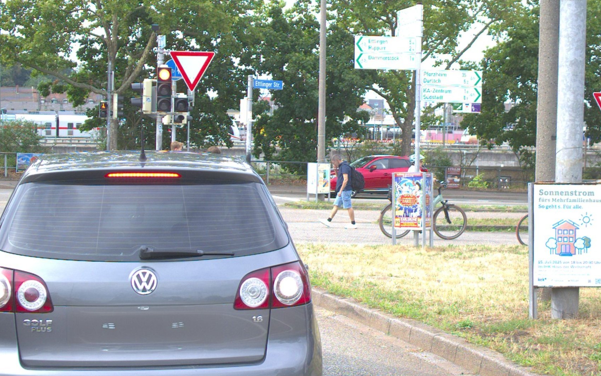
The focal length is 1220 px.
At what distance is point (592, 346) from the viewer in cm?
879

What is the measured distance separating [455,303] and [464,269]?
4214 mm

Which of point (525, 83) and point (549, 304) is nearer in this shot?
point (549, 304)

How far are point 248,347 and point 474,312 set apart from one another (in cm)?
578

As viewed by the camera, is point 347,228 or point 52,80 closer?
point 347,228

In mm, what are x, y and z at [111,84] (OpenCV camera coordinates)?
(-7421, -4036, 47759)

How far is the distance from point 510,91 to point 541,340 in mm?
41099

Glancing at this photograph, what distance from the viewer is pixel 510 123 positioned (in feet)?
169

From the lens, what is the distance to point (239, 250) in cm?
674

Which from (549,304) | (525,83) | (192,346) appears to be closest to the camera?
(192,346)

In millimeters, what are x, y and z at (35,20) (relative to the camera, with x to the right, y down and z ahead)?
(-9266, -5815, 42560)

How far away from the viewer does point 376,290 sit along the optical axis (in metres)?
12.6

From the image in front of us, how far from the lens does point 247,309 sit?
17.8 ft

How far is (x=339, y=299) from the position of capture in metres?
12.2

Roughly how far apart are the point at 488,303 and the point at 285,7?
39.2 m

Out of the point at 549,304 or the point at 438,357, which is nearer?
the point at 438,357

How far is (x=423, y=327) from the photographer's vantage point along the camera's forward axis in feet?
33.3

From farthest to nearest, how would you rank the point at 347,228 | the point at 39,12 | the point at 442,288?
the point at 39,12 > the point at 347,228 > the point at 442,288

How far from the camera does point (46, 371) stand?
5.32 metres

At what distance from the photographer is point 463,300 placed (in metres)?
11.9

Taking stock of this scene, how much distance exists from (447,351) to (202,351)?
4.34 meters

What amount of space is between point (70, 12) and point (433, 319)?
35.2m

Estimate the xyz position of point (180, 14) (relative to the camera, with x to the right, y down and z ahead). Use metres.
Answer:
(-4.18, -6.02, 42.51)
